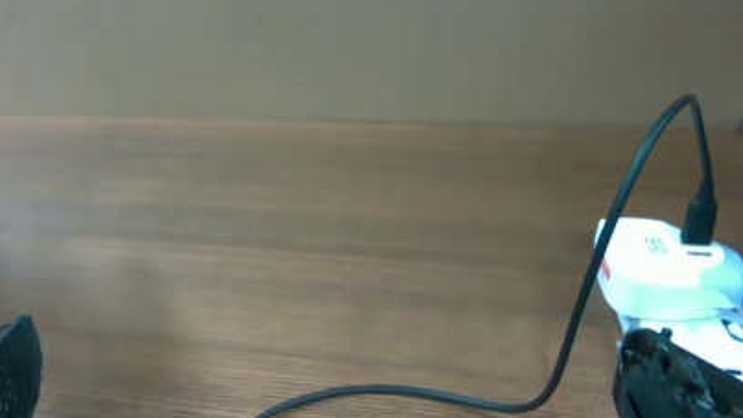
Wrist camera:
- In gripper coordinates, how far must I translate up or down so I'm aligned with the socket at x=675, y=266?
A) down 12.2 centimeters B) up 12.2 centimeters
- A
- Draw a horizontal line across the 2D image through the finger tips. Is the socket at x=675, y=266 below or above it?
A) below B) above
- B
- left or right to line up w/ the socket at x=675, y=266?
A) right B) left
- A
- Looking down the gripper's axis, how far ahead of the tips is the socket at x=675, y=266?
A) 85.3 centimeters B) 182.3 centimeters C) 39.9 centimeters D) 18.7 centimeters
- D
